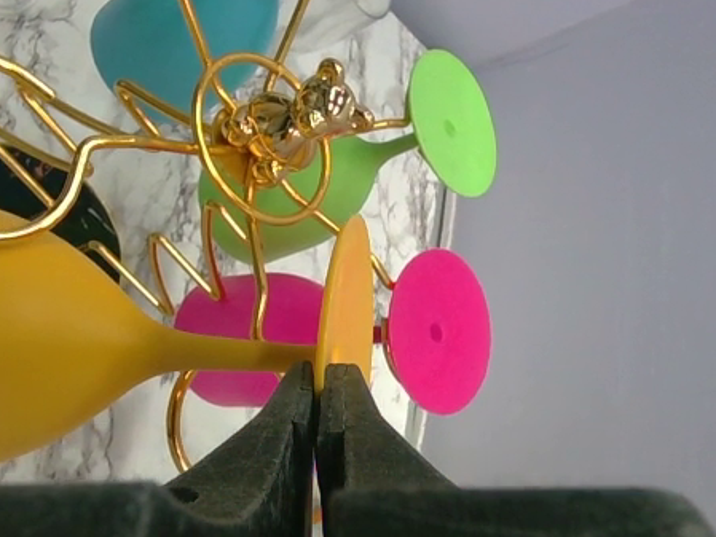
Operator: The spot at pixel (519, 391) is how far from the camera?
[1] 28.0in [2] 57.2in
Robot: [1]
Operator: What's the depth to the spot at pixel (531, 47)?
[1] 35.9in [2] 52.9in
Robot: [1]
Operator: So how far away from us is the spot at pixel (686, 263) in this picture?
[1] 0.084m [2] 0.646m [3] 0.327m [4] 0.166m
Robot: [2]
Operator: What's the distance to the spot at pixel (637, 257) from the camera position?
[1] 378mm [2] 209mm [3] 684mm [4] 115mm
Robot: [3]
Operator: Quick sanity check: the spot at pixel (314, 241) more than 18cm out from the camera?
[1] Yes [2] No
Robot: [1]
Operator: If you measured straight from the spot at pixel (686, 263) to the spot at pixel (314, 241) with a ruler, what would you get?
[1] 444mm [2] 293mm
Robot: [1]
